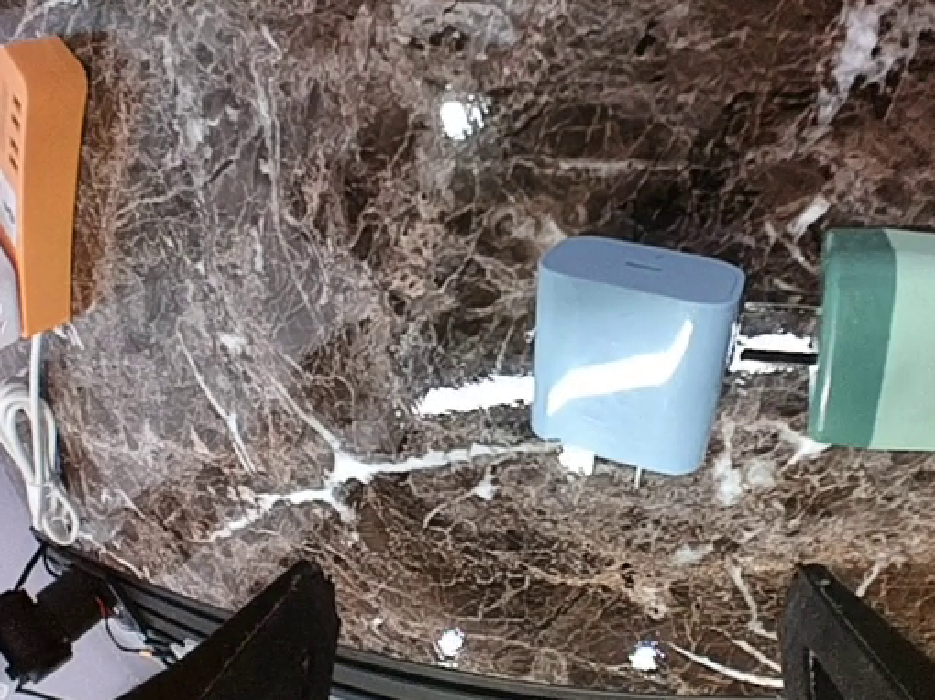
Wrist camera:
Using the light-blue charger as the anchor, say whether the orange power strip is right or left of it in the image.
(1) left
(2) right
1
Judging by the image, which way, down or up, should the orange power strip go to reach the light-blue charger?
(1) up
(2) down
2
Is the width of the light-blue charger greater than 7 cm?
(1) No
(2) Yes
1
